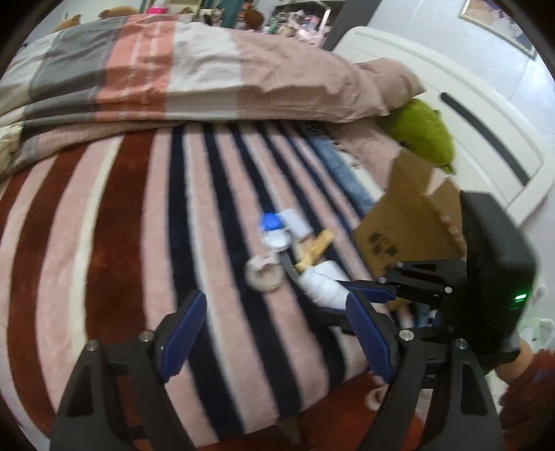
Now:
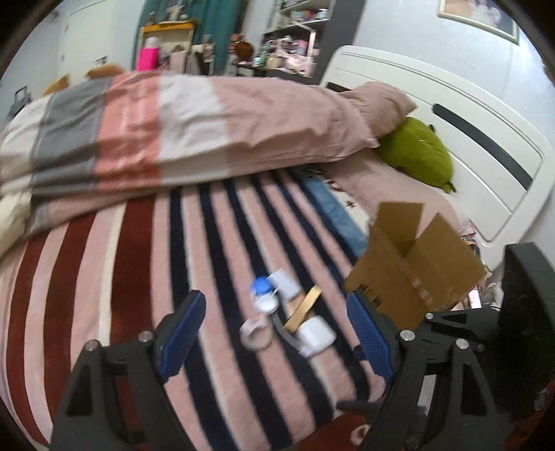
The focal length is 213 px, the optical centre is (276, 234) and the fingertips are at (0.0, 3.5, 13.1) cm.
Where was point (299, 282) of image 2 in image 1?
[310, 224]
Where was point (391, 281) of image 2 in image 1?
[406, 231]
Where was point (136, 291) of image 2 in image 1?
[125, 217]
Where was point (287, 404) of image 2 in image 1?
[299, 360]
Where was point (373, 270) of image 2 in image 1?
[388, 217]
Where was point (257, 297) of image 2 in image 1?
[266, 233]
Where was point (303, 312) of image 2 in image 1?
[316, 254]
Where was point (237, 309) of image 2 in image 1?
[242, 243]
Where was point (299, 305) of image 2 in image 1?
[309, 247]
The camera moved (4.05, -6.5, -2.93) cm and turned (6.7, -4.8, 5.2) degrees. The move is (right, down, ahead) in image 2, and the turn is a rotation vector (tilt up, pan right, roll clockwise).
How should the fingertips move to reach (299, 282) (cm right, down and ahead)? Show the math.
Same point in image 1: (310, 224)
Lens distortion: small
Corrected for the turn = (310, 224) rotated by (-6.7, 4.8, -5.2) degrees = (329, 245)
Parallax in y = 245 − 282 = -37 px
Pixels from centre = 245 − 234 = 11 px
Depth = (focal length × move down − pixels from centre × move ahead) / parallax = (213 × (-6.5) − 11 × (-2.93)) / (-37) = (-1384.5 − (-32.23)) / (-37) = -1352.27 / (-37) = 36.5 cm
Right of the camera ≈ 4.1 cm
Down from the camera ≈ 8.3 cm
From the fingertips = (right, down, depth) − fingertips = (4.1, 8.3, 36.5) − (0.0, 3.5, 13.1) = (4.1, 4.8, 23.4) cm
Would closing now pinch that exact spot? no
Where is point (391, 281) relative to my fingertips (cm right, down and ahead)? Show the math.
Same point in image 1: (406, 231)
Lens distortion: too large to triangulate
Estimated depth ≈ 25.5 cm
Right of the camera ≈ 15.6 cm
Down from the camera ≈ 6.3 cm
From the fingertips = (right, down, depth) − fingertips = (15.6, 6.3, 25.5) − (0.0, 3.5, 13.1) = (15.6, 2.8, 12.4) cm
Would closing now pinch that exact spot? no
